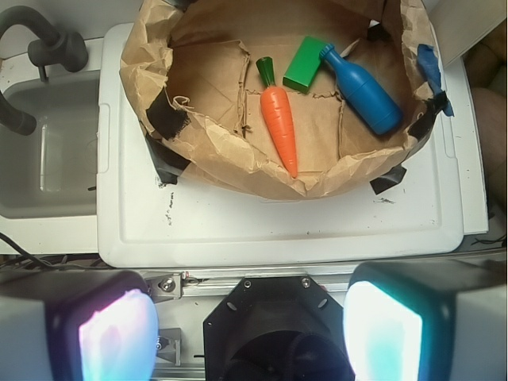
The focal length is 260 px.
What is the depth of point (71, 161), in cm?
35.1
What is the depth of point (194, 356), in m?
0.290
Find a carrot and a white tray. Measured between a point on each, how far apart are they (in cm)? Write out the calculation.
Carrot: at (280, 125), depth ≈ 27.2 cm
White tray: at (279, 230), depth ≈ 28.5 cm
Offset in the image plane ≈ 11.1 cm
Depth offset = 28.5 - 27.2 = 1.3 cm
Total distance = sqrt(offset in the image plane^2 + depth offset^2) = sqrt(11.1^2 + 1.3^2) = 11.2 cm
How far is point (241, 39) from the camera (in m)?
0.298
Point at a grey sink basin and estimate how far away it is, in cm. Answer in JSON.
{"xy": [48, 159], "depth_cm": 35.6}
